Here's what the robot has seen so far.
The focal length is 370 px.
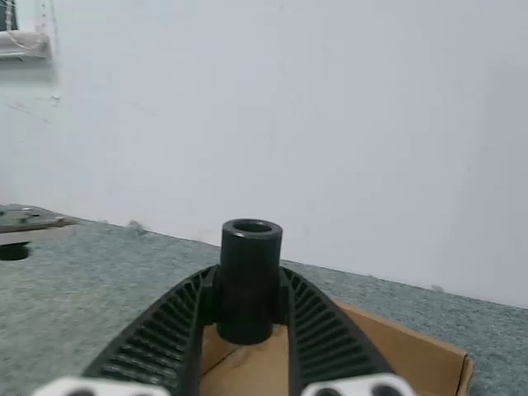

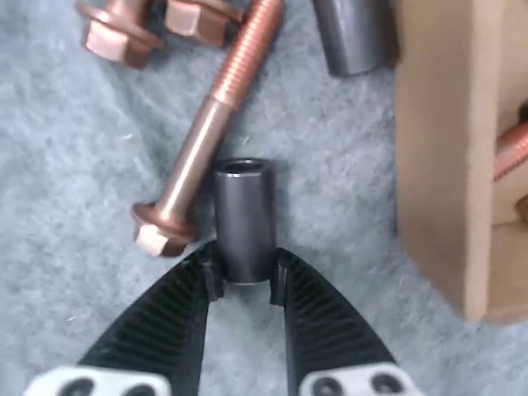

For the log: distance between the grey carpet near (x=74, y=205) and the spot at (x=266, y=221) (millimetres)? The spot at (x=266, y=221) lies at a distance from the grey carpet near (x=74, y=205) of about 58mm.
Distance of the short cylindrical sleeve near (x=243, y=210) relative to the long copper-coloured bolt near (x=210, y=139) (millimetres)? A string stretched from the long copper-coloured bolt near (x=210, y=139) to the short cylindrical sleeve near (x=243, y=210) would measure 22mm.
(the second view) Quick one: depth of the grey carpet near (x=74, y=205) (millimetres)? From where the picture was taken, the grey carpet near (x=74, y=205) is about 112mm away.
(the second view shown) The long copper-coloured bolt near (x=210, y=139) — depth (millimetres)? Measured from the camera, the long copper-coloured bolt near (x=210, y=139) is 103mm away.
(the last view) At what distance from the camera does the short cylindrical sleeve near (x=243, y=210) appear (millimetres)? The distance between the lens and the short cylindrical sleeve near (x=243, y=210) is 105mm.
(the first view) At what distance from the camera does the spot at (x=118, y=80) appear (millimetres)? The camera is separated from the spot at (x=118, y=80) by 534mm.
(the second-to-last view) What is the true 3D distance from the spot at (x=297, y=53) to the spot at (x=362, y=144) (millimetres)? A straight line from the spot at (x=297, y=53) to the spot at (x=362, y=144) would be 129mm long.
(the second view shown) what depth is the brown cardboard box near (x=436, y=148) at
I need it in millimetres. The distance from the camera to the brown cardboard box near (x=436, y=148) is 88mm.
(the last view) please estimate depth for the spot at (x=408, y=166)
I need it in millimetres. From where the picture was taken, the spot at (x=408, y=166) is about 108mm away.
